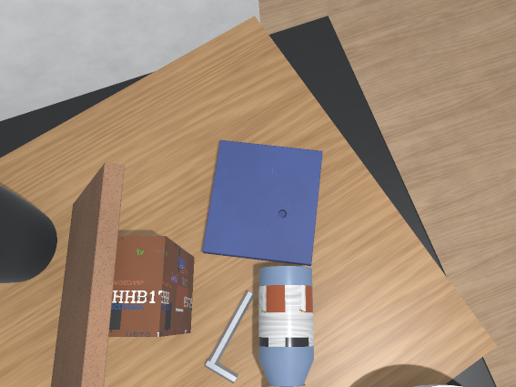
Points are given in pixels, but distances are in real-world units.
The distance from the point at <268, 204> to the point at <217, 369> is 14.7 cm.
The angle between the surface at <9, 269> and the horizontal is 87 deg.
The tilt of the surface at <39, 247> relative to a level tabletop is 86 deg.
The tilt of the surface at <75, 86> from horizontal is 90 deg.
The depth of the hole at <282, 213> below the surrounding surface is 0.6 cm.
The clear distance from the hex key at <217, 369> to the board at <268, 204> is 2.8 cm.
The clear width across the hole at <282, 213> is 0.8 cm.
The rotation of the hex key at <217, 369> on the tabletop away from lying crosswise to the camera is 61 deg.
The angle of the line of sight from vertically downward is 15 deg.
